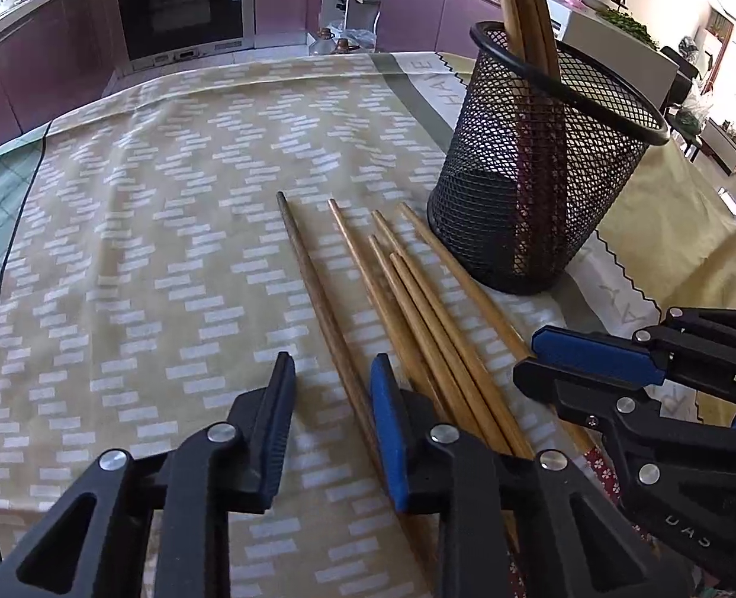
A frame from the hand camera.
the oven seen at (181, 9) z-depth - 140.4 cm
the point at (379, 380) depth value - 11.1 cm
the point at (104, 238) observed depth - 14.1 cm
the point at (275, 271) z distance from camera - 14.9 cm
the point at (215, 125) distance to camera - 19.9 cm
